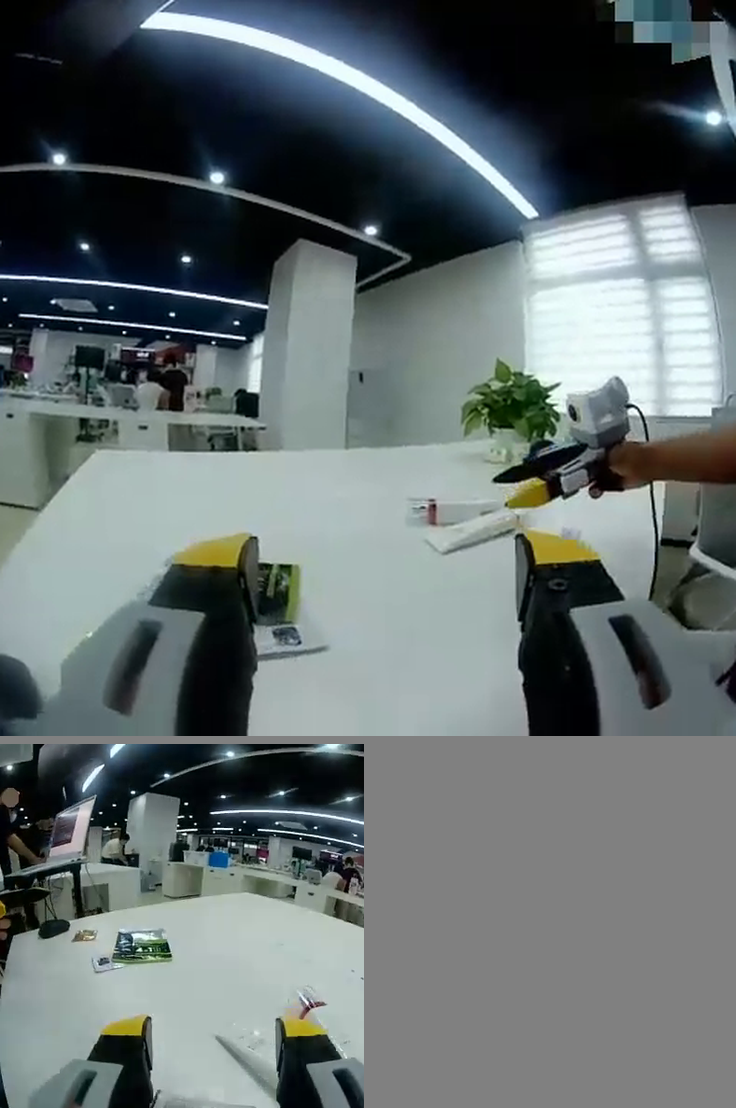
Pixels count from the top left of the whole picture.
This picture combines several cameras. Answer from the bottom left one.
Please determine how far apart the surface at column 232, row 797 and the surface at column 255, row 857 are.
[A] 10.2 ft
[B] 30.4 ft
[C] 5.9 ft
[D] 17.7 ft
[C]
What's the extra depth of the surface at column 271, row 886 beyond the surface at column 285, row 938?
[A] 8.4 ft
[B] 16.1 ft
[A]
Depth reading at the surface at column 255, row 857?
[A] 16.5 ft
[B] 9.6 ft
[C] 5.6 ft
[A]
